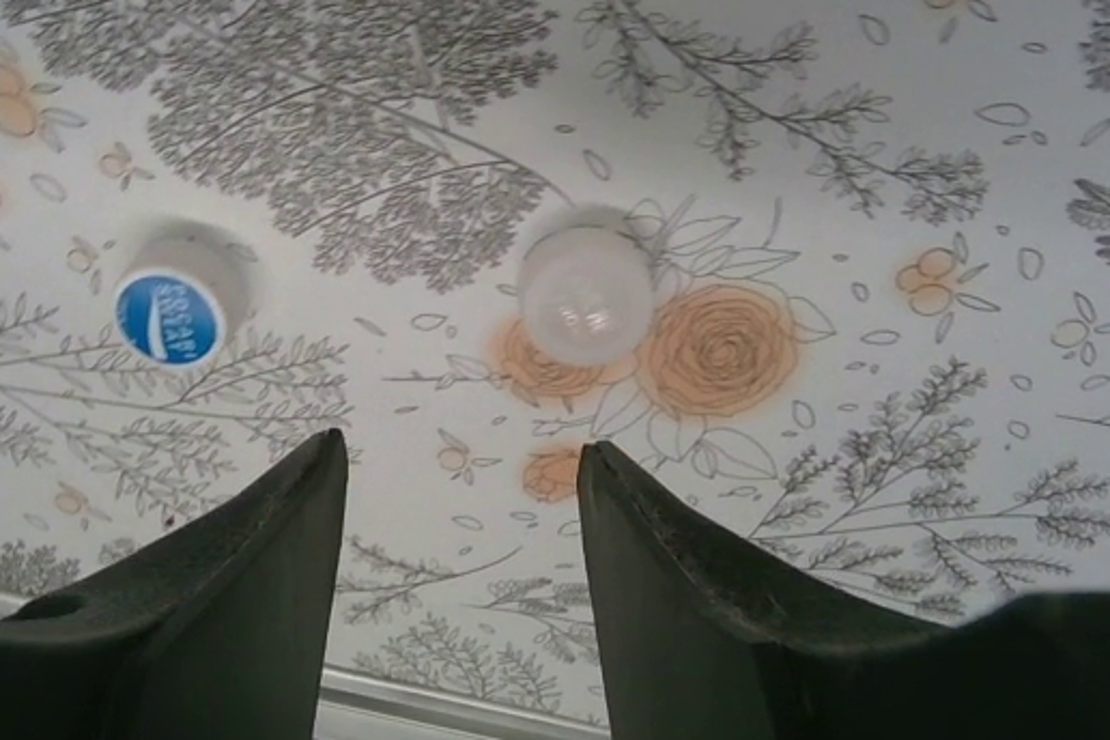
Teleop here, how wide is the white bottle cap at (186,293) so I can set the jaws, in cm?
2.8 cm
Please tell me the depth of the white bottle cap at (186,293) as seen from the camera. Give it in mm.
199 mm
